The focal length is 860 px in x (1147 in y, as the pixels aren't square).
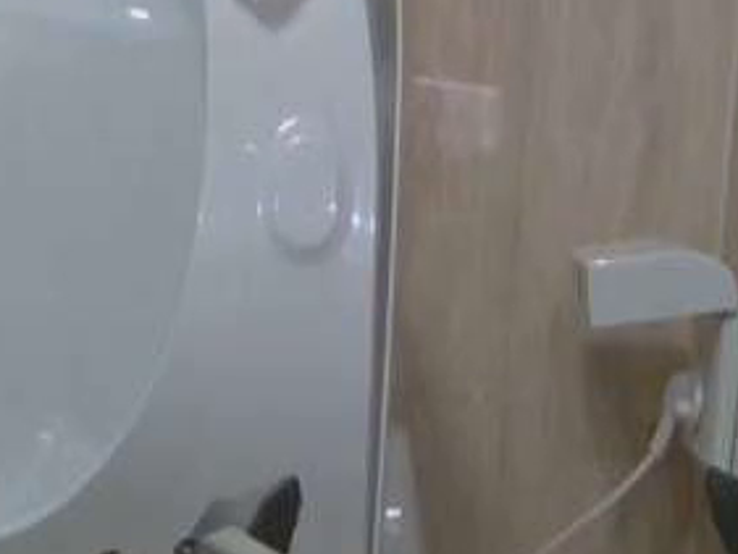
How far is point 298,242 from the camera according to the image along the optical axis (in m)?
0.376

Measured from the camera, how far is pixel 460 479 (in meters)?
0.722

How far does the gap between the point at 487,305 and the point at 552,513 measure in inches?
5.69

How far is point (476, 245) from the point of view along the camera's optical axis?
72.2 centimetres

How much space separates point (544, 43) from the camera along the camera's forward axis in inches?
28.34

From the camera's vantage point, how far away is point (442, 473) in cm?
72.3

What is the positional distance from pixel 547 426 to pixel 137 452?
0.420 metres

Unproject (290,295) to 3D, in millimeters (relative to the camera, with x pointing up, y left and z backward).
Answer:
(-6, 32, -375)

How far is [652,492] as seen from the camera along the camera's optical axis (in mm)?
710

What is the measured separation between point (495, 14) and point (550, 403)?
255 mm

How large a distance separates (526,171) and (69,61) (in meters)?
0.385

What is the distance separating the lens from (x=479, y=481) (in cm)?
72.1

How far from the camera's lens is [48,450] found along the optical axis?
0.461 metres

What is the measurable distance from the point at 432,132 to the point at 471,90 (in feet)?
0.142

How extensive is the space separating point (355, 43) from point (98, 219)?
16.3 cm

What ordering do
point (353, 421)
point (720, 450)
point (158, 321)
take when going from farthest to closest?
point (720, 450), point (158, 321), point (353, 421)

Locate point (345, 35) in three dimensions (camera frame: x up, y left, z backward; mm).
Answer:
(84, 9, -399)

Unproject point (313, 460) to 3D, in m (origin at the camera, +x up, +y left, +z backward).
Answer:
(-0.059, 0.022, -0.370)

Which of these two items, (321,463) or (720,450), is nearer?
(321,463)

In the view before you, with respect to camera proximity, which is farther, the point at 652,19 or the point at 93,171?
the point at 652,19

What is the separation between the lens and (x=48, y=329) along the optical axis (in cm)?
46.7

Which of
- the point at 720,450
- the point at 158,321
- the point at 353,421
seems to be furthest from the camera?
the point at 720,450
